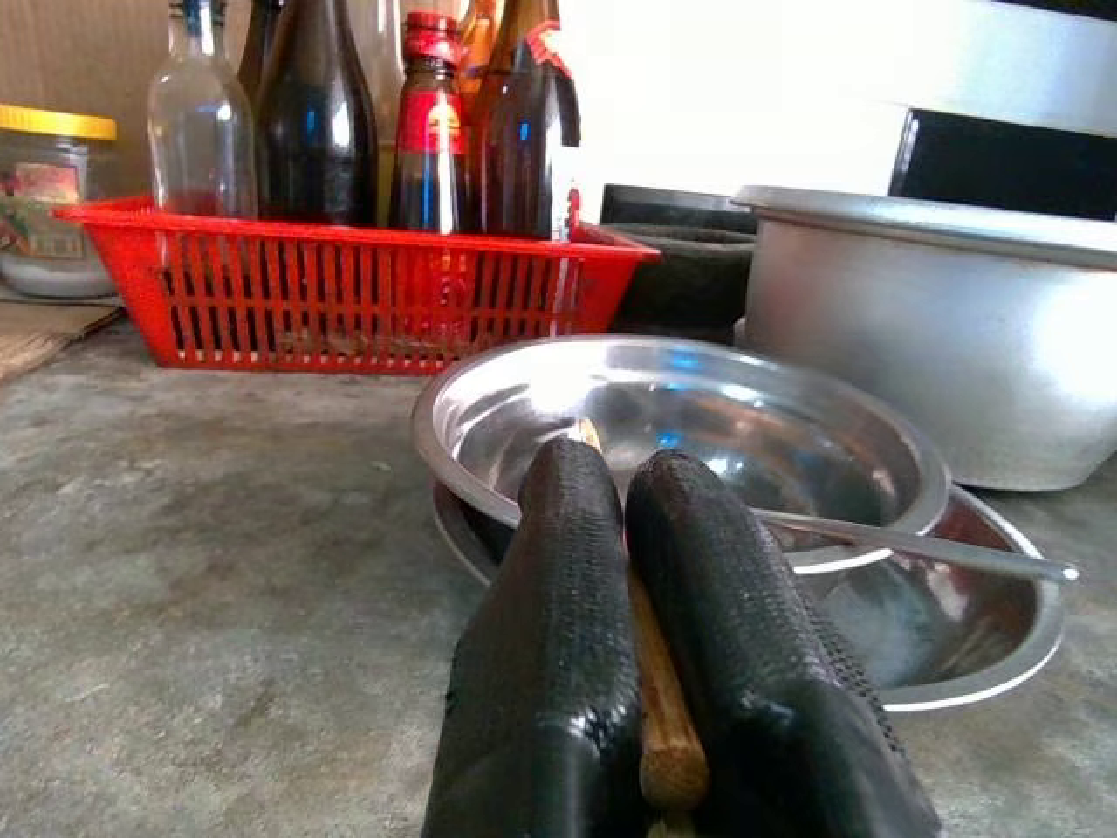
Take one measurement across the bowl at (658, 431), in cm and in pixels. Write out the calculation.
True size ≈ 15.8 cm
Opposite edges: (412, 429), (922, 435)
Apparent size = sqrt((922 - 412)^2 + (435 - 429)^2) = 510 px
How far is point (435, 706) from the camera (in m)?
0.17
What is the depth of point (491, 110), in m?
0.40
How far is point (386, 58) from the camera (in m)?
0.41
